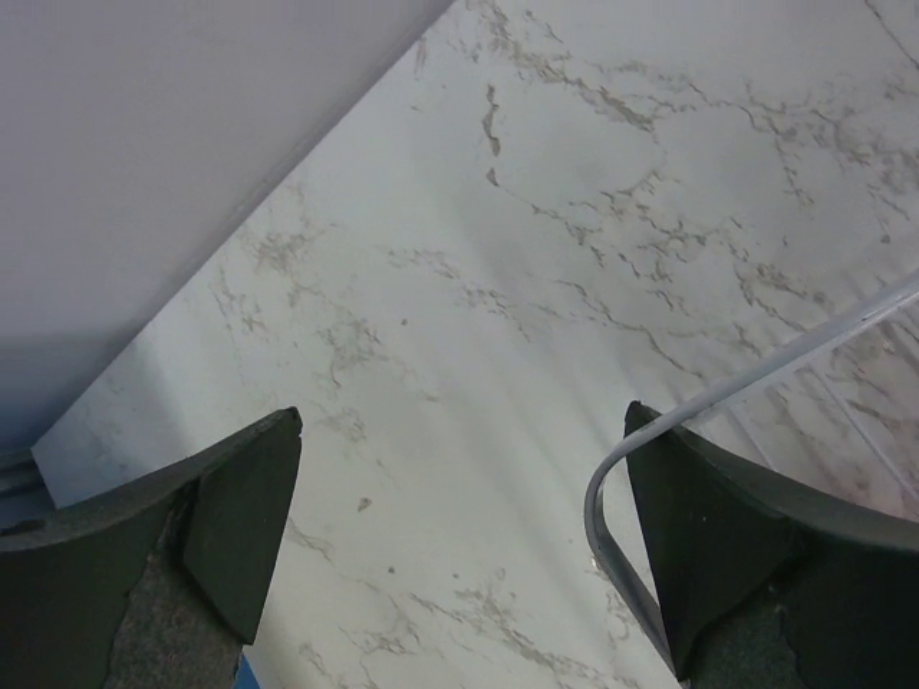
The dish rack located at (869, 315): nearer than 0.3 m to the end effector's fingertips? (yes/no) Yes
